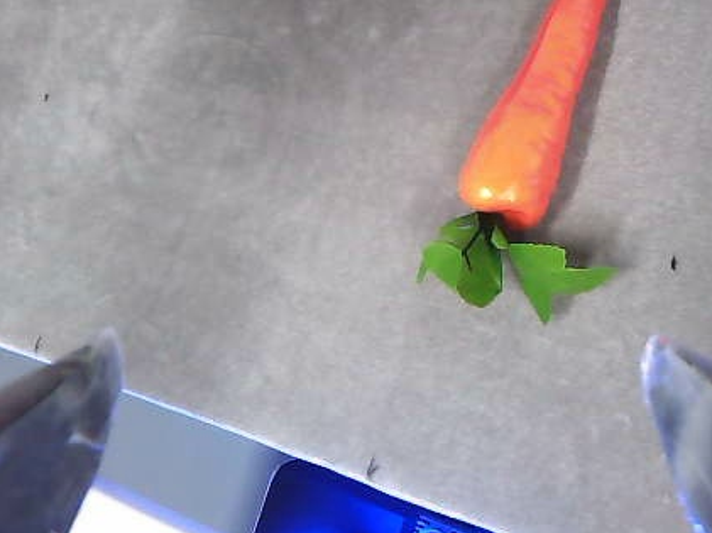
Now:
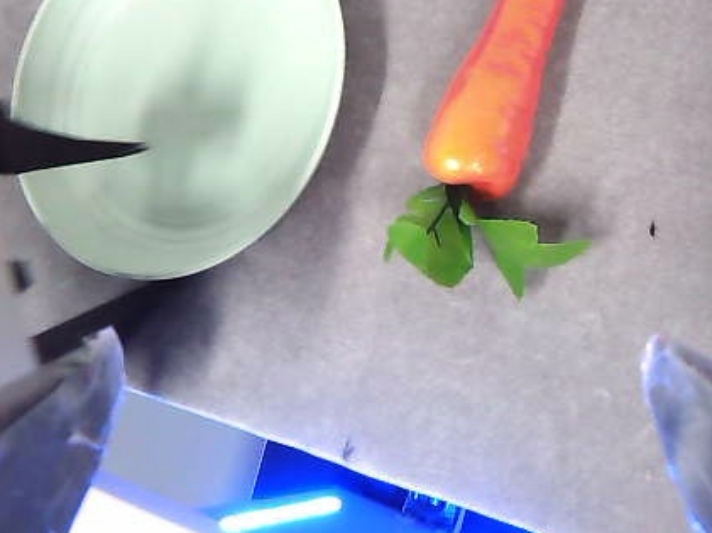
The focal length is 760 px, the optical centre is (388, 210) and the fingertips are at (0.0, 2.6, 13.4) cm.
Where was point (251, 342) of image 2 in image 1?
[282, 361]
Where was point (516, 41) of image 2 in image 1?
[548, 83]
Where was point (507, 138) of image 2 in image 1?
[538, 170]
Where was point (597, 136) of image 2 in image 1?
[623, 174]
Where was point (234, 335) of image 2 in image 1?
[266, 354]
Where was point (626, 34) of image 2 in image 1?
[651, 82]
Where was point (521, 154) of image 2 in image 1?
[551, 188]
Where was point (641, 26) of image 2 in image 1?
[665, 75]
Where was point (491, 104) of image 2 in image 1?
[524, 138]
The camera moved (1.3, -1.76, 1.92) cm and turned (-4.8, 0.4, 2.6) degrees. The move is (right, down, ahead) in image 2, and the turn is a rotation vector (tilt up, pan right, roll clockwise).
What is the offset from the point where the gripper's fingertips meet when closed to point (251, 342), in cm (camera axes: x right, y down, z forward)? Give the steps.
In image 1: (282, 361)
Lens distortion: small
With the camera's turn undone = (282, 361) rotated by (4.8, -0.4, -2.6) degrees = (283, 301)
Parallax in y = 301 − 342 = -41 px
Pixels from centre = 301 − 210 = 91 px
Depth = (focal length × move down − pixels from centre × move ahead) ÷ parallax = (760 × (-1.76) − 91 × 1.92) ÷ (-41) = (-1337.6 − 174.72) ÷ (-41) = -1512.32 ÷ (-41) = 36.9 cm
Right of the camera = (x − centre x) × depth ÷ focal length = (251 − 388) × 36.9 ÷ 760 = -6.7 cm
Down from the camera = (y − centre y) × depth ÷ focal length = (342 − 210) × 36.9 ÷ 760 = 6.4 cm
Offset = (right, down, depth) − fingertips = (-6.7, 6.4, 36.9) − (0.0, 2.6, 13.4) = (-6.7, 3.8, 23.5) cm
Between the fingers? no
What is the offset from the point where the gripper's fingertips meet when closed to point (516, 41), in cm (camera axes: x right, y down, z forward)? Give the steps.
In image 1: (548, 83)
Lens distortion: small
With the camera's turn undone = (548, 83) rotated by (4.8, -0.4, -2.6) degrees = (538, 10)
Parallax in y = 10 − 41 = -31 px
Pixels from centre = 10 − 210 = -200 px
Depth = (focal length × move down − pixels from centre × move ahead) ÷ parallax = (760 × (-1.76) − (-200) × 1.92) ÷ (-31) = (-1337.6 − (-384)) ÷ (-31) = -953.6 ÷ (-31) = 30.8 cm
Right of the camera = (x − centre x) × depth ÷ focal length = (516 − 388) × 30.8 ÷ 760 = 5.2 cm
Down from the camera = (y − centre y) × depth ÷ focal length = (41 − 210) × 30.8 ÷ 760 = -6.8 cm
Offset = (right, down, depth) − fingertips = (5.2, -6.8, 30.8) − (0.0, 2.6, 13.4) = (5.2, -9.4, 17.4) cm
Between the fingers? no
